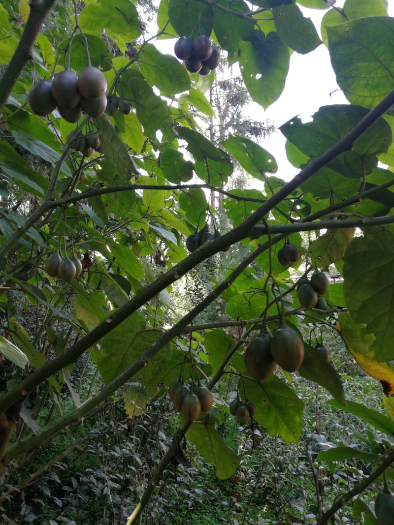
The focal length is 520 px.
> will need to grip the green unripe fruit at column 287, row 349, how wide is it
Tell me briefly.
4.5 centimeters, roughly.
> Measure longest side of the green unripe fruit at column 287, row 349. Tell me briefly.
around 6.4 centimeters
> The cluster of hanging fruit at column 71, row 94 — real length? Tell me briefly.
Approximately 11.8 centimeters.
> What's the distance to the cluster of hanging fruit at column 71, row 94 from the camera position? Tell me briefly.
Depth: 77.6 centimeters.
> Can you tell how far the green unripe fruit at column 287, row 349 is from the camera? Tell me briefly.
Roughly 70.6 centimeters.
